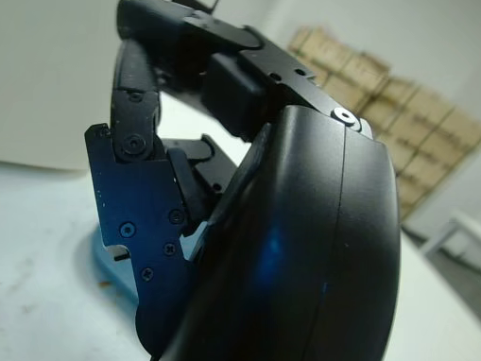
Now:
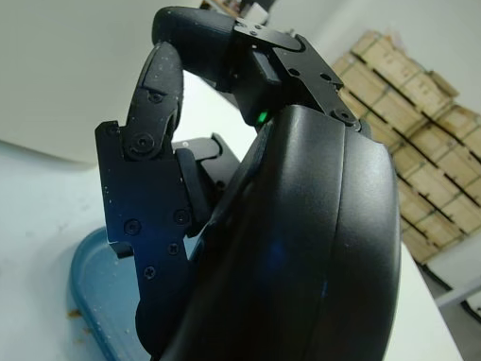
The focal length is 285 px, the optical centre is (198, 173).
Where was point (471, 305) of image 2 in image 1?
[451, 251]
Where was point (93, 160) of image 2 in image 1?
[84, 166]
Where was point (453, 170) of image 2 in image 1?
[404, 134]
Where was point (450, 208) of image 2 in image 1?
[411, 168]
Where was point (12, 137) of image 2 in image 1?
[12, 157]
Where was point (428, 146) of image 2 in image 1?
[377, 117]
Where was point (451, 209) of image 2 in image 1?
[412, 169]
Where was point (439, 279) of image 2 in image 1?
[415, 234]
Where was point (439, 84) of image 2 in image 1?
[373, 62]
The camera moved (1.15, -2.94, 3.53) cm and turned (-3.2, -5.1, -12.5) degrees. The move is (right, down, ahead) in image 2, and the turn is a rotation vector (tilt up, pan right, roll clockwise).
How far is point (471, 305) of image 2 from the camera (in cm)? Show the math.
Same point in image 1: (451, 251)
Lens distortion: too large to triangulate
Depth by eye ≈ 271.2 cm
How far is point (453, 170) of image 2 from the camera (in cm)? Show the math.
Same point in image 1: (404, 134)
Lens distortion: small
Corrected for the turn = (404, 134) rotated by (3.2, 5.1, 12.5) degrees = (452, 167)
Disparity in y = 167 − 170 = -3 px, too small to triangulate
Depth by eye ≈ 243.8 cm
